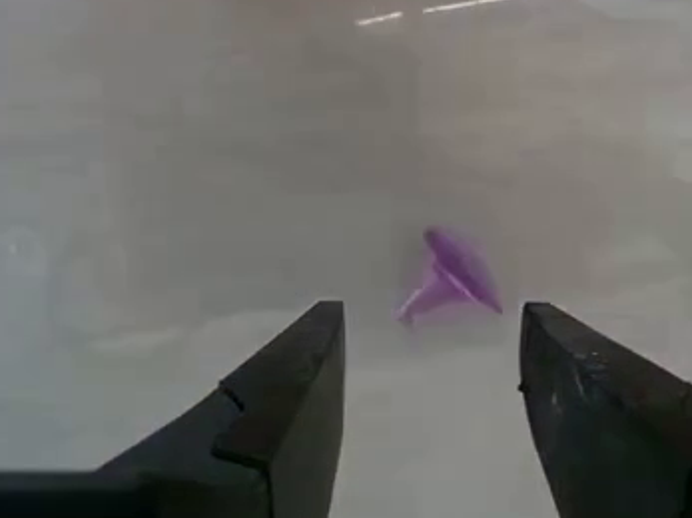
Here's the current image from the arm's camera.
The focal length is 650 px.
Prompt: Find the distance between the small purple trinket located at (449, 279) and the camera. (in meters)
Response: Estimated at 0.148 meters.

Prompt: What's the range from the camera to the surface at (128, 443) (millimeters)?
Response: Approximately 157 millimeters.

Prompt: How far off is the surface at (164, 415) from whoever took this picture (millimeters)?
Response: Close to 155 millimeters.

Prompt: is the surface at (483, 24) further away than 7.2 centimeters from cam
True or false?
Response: True.

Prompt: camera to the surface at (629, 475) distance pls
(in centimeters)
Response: Roughly 7.2 centimeters from the viewpoint.

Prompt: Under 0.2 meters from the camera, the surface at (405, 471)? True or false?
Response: True.

